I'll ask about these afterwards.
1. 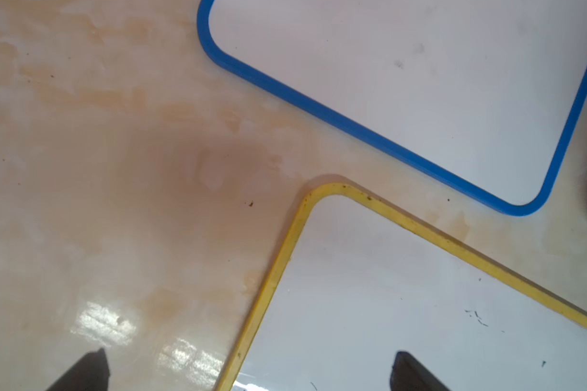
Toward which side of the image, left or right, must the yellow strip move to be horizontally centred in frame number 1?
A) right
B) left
B
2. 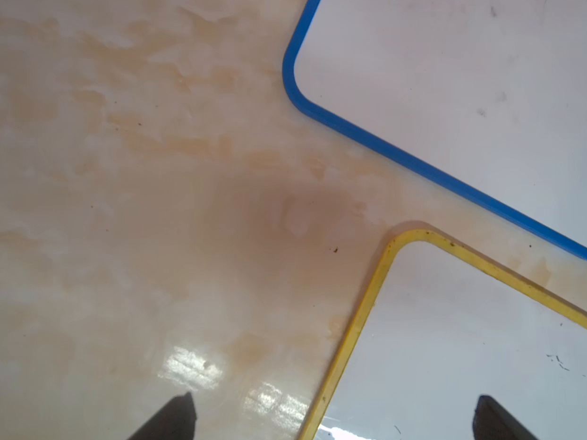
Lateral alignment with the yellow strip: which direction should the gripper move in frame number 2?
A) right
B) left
A
